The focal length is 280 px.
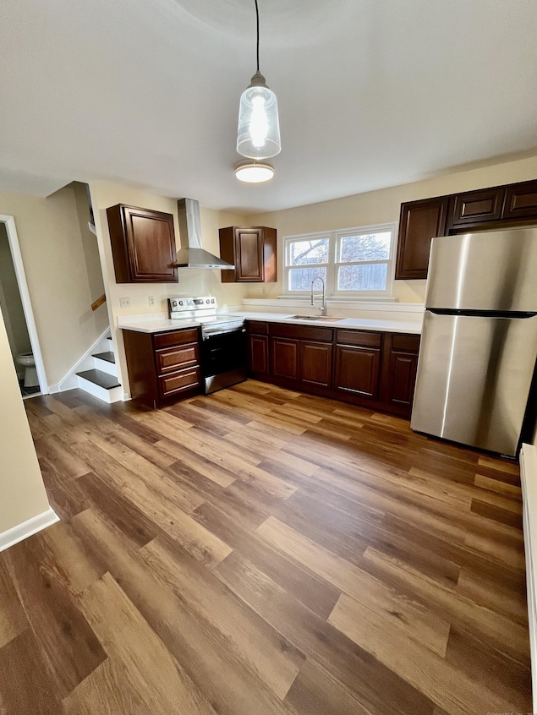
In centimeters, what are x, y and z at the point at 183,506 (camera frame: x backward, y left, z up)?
(-179, 53, -94)

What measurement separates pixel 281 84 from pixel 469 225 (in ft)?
6.67

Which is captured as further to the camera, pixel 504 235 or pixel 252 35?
pixel 504 235

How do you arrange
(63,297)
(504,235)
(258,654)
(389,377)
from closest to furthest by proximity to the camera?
(258,654)
(504,235)
(389,377)
(63,297)

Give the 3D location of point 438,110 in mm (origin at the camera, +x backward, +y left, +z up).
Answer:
(-1804, -1078, 1568)

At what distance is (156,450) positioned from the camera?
2.40 meters

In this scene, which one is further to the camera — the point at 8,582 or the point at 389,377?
the point at 389,377

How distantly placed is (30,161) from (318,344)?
125 inches

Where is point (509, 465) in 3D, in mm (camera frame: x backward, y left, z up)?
(-2187, -1859, -833)

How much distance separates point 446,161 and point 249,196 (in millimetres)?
2119

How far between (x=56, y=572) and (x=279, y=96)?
2840 millimetres

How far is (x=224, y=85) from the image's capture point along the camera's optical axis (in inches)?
61.7

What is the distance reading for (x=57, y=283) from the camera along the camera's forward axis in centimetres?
354

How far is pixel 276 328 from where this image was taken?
3.75m

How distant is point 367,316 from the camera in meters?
3.63

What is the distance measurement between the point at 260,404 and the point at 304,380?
662mm

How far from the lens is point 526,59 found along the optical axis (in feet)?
4.59

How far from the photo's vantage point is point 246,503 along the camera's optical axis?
1.81 metres

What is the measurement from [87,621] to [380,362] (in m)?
2.83

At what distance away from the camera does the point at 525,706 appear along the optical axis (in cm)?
93

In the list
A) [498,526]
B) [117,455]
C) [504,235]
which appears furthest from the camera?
[117,455]

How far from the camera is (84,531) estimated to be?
1.62 meters

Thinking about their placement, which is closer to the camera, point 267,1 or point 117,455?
point 267,1
